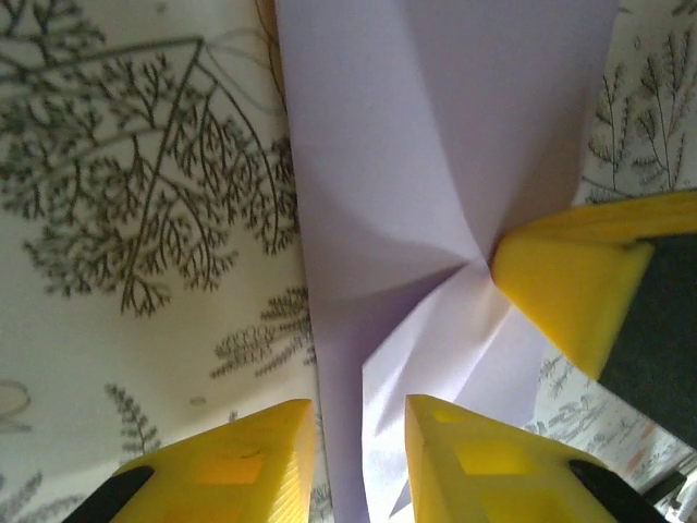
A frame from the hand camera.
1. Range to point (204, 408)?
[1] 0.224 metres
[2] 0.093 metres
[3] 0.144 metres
2
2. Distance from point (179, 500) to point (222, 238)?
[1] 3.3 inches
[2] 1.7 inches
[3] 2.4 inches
2
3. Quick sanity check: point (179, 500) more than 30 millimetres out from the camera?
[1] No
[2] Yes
2
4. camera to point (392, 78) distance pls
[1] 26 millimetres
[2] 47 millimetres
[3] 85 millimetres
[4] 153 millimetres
3
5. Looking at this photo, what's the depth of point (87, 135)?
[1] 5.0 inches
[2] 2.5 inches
2
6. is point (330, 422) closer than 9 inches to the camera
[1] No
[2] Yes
2
